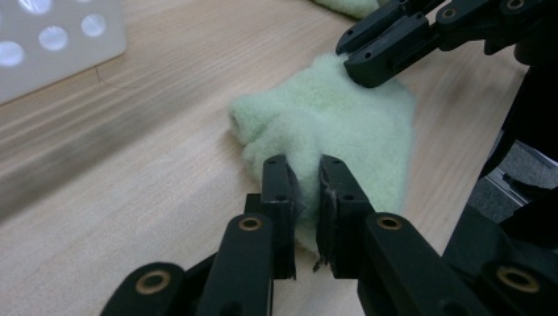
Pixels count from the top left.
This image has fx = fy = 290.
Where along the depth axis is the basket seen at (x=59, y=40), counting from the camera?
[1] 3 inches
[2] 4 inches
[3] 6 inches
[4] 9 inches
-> 2
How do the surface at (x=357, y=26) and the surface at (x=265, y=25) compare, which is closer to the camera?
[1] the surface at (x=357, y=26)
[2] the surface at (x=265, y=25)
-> 1
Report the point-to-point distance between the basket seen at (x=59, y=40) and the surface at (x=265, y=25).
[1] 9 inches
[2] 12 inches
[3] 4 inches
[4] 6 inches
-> 3
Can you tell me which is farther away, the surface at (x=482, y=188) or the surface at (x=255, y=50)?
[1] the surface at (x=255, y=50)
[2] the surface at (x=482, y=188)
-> 2
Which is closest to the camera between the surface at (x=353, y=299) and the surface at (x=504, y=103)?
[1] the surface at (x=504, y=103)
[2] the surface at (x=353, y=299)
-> 2
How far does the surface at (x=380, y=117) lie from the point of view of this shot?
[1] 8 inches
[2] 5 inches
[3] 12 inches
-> 2
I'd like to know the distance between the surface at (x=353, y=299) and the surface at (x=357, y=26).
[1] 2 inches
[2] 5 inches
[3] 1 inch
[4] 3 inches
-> 2
